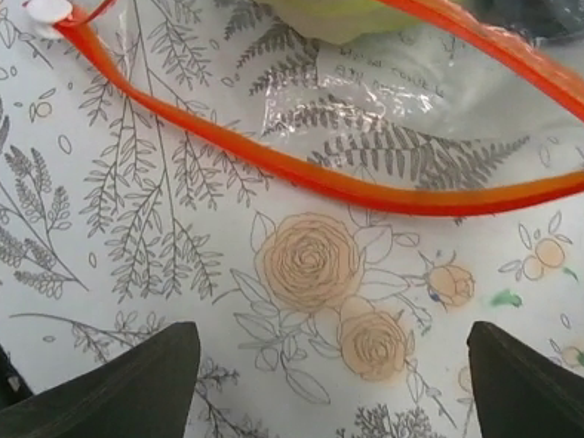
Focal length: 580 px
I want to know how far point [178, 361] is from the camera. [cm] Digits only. 13.4
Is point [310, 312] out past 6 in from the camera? Yes.
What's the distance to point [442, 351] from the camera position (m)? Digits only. 0.224
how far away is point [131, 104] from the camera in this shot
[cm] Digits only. 24.0
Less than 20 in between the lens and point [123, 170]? Yes.
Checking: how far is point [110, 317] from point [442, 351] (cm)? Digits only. 12.9
